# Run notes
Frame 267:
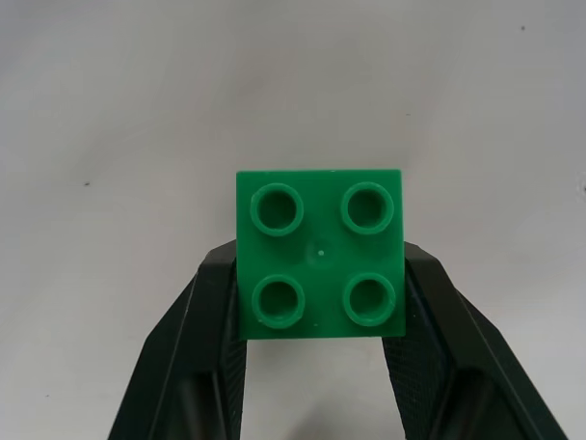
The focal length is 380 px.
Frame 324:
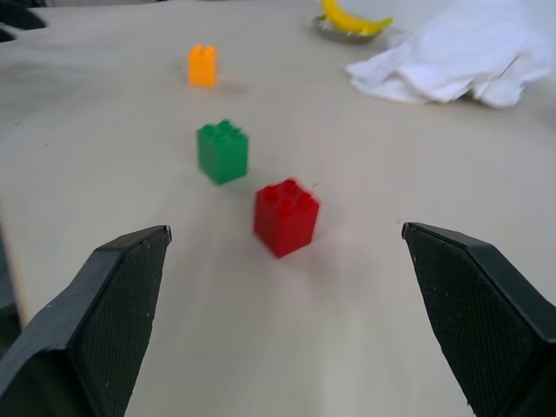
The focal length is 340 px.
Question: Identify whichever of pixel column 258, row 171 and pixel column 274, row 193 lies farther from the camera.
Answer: pixel column 258, row 171

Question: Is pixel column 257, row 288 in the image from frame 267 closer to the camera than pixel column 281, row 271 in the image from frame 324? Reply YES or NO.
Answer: YES

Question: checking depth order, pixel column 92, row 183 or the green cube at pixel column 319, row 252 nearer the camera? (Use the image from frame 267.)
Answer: green cube at pixel column 319, row 252

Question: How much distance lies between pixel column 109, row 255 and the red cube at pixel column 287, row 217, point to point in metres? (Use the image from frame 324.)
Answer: 0.144

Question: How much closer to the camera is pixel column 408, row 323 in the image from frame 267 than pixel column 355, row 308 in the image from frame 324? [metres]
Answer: 0.129

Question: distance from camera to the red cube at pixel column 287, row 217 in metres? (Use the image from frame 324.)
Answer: 0.210

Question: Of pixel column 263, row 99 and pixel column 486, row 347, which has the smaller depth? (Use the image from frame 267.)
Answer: pixel column 486, row 347

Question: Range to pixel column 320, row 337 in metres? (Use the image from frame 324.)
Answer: 0.185

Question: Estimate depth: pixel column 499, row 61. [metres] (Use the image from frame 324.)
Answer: 0.445

